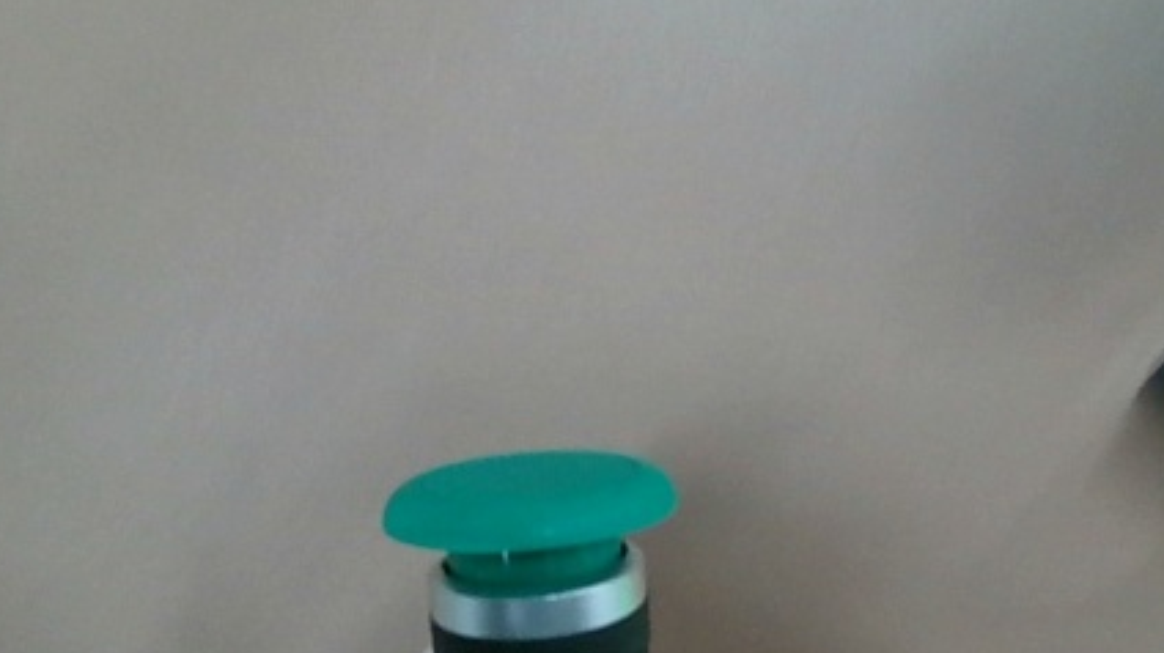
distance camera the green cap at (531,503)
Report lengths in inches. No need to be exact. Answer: Relative to the camera, the green cap at (531,503) sits at a depth of 5in.
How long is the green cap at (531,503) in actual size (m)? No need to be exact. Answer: A ruler laid along the green cap at (531,503) would read about 0.04m.
